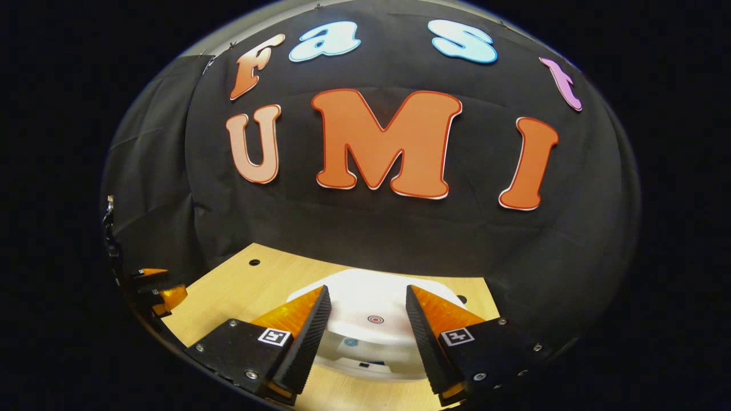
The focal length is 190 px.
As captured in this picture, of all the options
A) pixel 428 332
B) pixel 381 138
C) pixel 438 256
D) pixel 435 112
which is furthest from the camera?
pixel 438 256

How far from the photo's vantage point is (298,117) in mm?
406

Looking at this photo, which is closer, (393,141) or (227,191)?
(393,141)

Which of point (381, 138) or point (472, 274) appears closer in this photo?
point (381, 138)

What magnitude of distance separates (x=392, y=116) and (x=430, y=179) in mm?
190

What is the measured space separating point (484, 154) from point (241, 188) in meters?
0.834

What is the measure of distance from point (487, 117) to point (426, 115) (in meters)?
0.150

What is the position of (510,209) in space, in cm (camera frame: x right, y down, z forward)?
(40.2, -0.6, 39.3)

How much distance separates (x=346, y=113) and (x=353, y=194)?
244 mm

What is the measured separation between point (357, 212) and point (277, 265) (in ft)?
1.495

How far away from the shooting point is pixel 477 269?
0.542 metres

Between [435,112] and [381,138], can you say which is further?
[381,138]

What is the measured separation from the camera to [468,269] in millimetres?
554

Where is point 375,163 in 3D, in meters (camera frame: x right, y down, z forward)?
(0.020, -0.130, 0.425)

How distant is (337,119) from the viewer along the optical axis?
15.13 inches

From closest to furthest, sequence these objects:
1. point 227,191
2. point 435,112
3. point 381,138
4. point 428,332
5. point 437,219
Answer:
point 428,332
point 435,112
point 381,138
point 437,219
point 227,191

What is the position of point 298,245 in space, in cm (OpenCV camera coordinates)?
(-27.9, 16.1, 69.6)

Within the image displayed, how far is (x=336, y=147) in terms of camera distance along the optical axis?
42.7 centimetres

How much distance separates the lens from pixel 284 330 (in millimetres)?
72

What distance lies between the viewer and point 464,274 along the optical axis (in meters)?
0.575

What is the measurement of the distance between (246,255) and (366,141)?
76.7 cm

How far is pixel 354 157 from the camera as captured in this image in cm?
42.8

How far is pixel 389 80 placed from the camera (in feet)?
1.006
